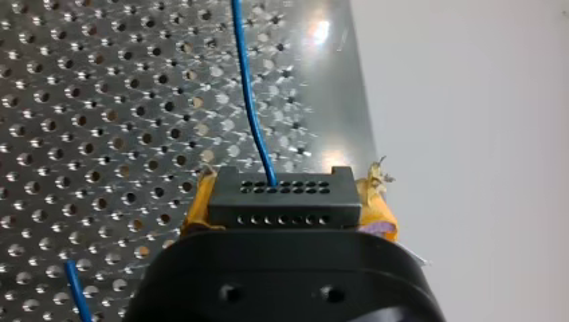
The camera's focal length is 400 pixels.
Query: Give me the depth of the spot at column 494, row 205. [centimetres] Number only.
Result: 38.4
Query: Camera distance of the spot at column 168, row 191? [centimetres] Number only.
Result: 30.6
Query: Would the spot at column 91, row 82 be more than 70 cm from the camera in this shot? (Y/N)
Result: N
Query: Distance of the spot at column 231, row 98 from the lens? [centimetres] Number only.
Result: 30.8
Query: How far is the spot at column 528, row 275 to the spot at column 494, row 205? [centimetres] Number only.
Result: 8.3
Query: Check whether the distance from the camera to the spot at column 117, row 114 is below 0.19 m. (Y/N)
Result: N
